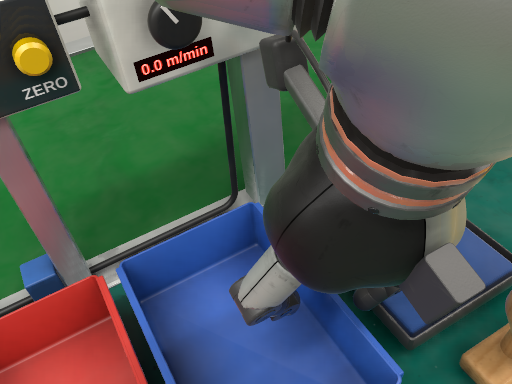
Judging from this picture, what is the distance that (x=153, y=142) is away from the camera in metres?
0.532

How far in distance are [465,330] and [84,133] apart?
1.443 feet

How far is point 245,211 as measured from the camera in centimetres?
37.5

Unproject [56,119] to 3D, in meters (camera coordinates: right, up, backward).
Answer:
(-0.241, 0.088, -0.585)

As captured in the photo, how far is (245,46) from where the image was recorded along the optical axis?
1.016 feet

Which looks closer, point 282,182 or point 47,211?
point 282,182

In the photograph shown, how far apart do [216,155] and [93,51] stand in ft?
1.080

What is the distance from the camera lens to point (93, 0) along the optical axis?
25.7cm

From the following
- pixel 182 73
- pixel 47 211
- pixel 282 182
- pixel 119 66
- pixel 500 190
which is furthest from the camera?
pixel 500 190

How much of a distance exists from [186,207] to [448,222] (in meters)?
0.301

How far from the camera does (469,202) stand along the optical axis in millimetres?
418

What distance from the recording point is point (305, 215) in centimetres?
18.4

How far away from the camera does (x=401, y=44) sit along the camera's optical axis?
0.095 metres

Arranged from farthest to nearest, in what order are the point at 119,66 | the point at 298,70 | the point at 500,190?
1. the point at 500,190
2. the point at 119,66
3. the point at 298,70

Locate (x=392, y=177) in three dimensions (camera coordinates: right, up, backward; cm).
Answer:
(4.2, 0.4, -14.8)

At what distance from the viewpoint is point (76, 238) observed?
17.21 inches

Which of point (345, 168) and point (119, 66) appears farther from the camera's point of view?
point (119, 66)

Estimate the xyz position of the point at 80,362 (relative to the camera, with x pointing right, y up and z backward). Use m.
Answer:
(-0.123, -0.120, -0.341)

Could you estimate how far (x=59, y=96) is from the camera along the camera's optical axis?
27.4 cm

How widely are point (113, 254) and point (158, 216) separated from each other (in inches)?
2.20

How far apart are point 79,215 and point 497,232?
1.210 ft

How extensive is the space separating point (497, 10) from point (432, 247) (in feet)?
0.388

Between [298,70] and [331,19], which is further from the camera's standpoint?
[298,70]
